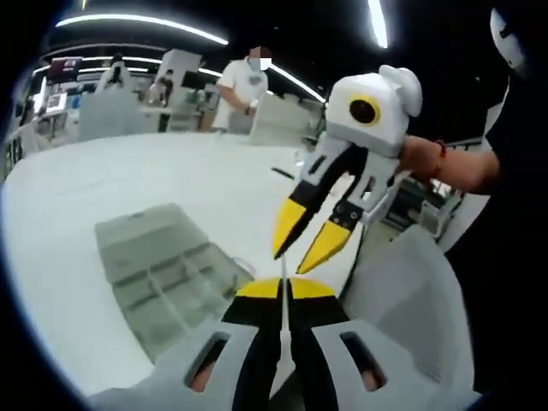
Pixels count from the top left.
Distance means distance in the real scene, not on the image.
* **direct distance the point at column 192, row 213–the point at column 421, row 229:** 44.4 cm
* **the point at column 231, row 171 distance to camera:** 64.1 cm
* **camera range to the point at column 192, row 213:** 35.4 cm
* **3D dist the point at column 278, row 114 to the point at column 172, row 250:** 121.7 cm
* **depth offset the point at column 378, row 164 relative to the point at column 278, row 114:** -106.7 cm
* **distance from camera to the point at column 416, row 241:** 23.2 cm
